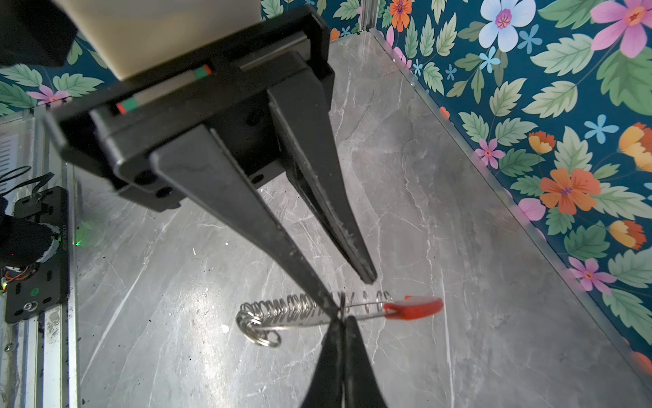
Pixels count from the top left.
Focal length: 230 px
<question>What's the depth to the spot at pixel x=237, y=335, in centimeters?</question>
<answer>33.3 cm</answer>
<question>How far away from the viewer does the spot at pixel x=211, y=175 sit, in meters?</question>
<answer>0.075 m</answer>
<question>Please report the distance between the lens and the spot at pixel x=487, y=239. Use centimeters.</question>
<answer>40.0 cm</answer>
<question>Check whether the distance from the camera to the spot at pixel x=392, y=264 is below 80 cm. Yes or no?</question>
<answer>Yes</answer>
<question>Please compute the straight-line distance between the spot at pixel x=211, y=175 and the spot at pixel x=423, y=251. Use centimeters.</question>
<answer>37.4 cm</answer>
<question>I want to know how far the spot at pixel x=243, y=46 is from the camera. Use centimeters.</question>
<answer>8.4 cm</answer>
